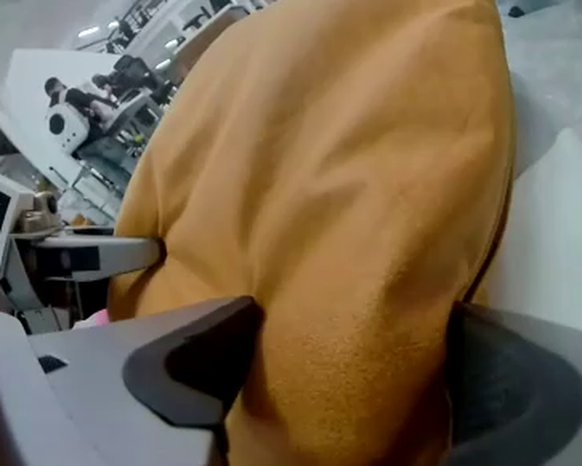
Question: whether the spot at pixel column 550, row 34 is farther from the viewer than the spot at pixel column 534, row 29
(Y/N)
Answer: N.

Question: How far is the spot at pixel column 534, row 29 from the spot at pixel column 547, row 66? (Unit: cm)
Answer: 37.0 centimeters.

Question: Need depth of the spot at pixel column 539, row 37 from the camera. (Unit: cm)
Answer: 41.1 centimeters.

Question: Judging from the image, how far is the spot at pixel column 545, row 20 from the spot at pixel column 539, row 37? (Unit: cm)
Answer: 23.3 centimeters.

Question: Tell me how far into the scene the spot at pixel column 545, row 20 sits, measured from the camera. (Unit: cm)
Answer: 40.8 centimeters.

